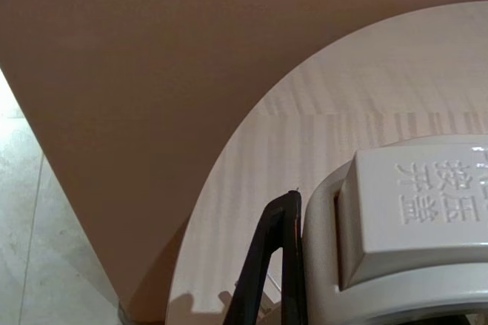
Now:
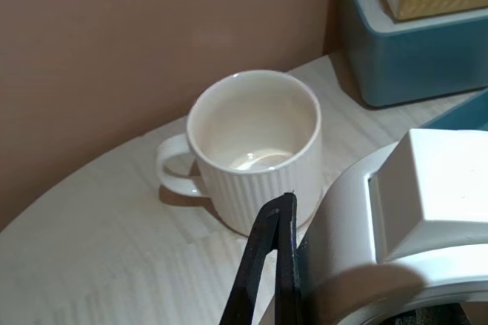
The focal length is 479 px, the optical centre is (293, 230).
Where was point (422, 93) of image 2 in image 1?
out of view
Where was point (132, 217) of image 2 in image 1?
out of view
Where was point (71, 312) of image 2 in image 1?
[448, 120]
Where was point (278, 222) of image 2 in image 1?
on the gripper
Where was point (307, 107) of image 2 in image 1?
out of view
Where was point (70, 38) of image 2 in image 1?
out of view
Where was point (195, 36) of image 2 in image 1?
out of view
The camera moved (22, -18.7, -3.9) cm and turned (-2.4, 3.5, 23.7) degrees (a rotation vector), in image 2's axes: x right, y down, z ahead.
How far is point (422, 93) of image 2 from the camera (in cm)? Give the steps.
In image 1: out of view, so can't triangulate
Estimated depth ≈ 44.5 cm
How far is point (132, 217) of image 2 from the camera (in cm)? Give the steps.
In image 1: out of view, so can't triangulate
Estimated depth ≈ 41.3 cm
